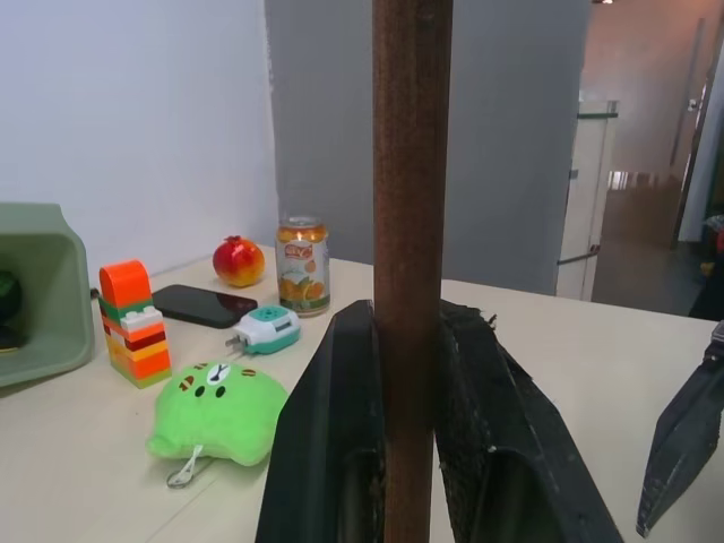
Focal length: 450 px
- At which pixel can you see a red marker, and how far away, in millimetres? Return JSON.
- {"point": null, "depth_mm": null}
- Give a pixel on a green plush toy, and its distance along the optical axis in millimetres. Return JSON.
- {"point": [215, 408], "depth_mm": 315}
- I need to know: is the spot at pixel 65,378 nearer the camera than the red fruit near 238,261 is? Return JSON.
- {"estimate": true}
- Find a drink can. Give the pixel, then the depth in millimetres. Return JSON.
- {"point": [300, 264], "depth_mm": 529}
